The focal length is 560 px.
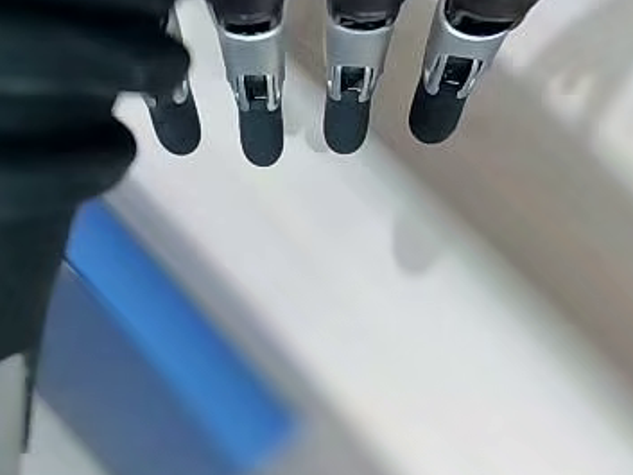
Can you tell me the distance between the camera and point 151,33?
0.181 feet

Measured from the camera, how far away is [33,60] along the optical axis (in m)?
0.043

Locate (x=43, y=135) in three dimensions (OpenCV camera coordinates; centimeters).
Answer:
(-2.5, -0.9, 4.9)

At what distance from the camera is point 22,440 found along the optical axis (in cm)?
7.0

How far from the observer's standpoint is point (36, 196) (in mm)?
49

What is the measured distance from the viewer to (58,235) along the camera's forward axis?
5.7 centimetres

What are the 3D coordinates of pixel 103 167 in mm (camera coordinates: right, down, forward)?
(-22, -7, 56)

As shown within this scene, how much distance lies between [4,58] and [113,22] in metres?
0.012

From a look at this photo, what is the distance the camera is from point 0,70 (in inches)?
1.65

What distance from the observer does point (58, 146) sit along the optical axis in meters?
0.050

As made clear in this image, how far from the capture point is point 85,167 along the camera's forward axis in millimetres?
53

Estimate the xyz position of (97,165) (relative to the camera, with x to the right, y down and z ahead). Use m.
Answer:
(-0.022, -0.007, 0.055)

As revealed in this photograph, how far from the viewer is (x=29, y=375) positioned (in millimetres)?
65

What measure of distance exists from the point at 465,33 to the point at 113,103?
9.8cm
